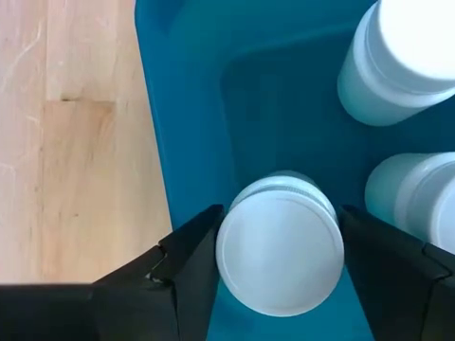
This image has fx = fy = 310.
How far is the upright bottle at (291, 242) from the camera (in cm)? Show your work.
Actual size ~ 3.4 cm
Endpoints: (217, 260), (339, 231)
Size in the image = sqrt((339 - 217)**2 + (260 - 231)**2) = 125 px
Depth = focal length * actual size / size in the image = 310 * 3.4 / 125 = 8.4 cm
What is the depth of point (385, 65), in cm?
8.4
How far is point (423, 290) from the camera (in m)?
0.063
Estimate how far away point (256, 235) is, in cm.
8.3
